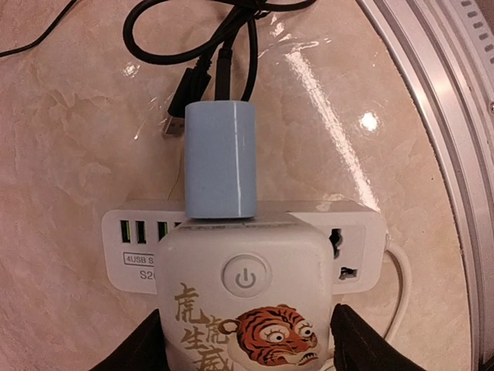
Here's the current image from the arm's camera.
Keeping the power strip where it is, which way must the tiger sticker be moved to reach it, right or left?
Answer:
left
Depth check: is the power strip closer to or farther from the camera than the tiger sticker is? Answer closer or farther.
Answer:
farther
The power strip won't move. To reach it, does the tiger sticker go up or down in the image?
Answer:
up
